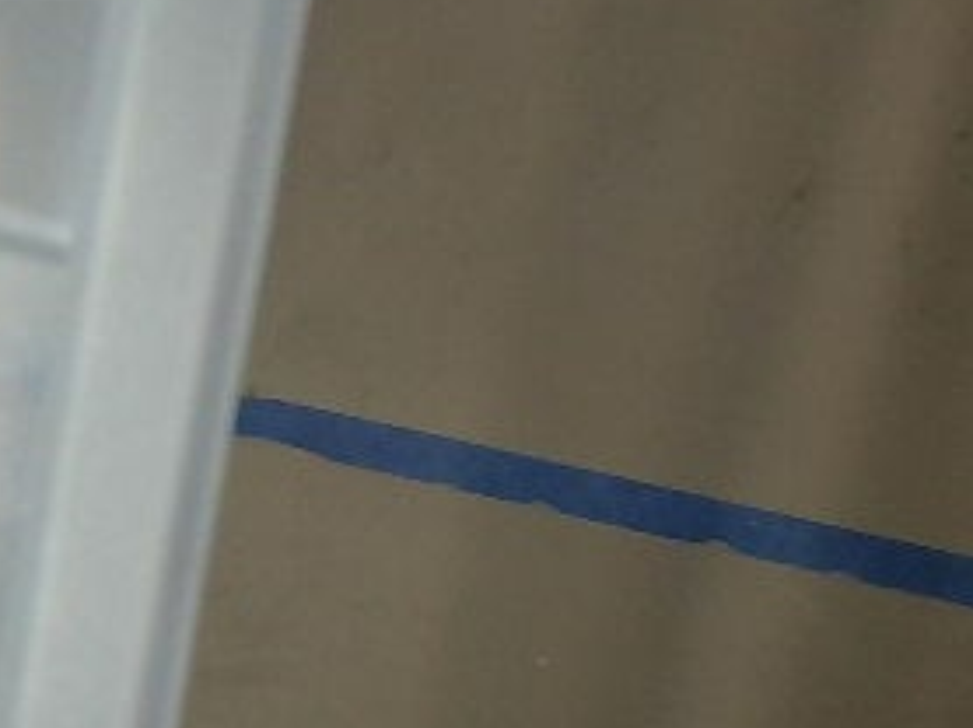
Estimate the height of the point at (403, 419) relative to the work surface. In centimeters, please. 0.0 centimetres
